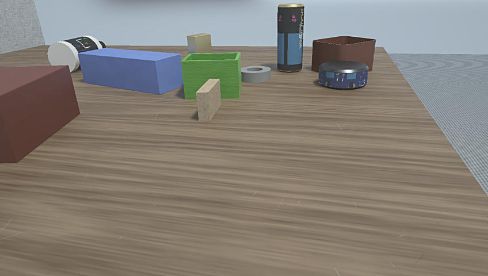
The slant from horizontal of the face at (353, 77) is 90 deg.
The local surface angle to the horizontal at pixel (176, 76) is 90 deg.
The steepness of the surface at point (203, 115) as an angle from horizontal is 90 deg.
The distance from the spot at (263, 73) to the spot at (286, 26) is 114 mm.
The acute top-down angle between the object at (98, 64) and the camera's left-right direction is 30 deg.
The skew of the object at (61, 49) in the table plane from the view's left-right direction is 79 deg.
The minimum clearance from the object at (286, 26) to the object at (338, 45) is 19 mm.
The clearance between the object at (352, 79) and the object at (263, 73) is 94 mm.
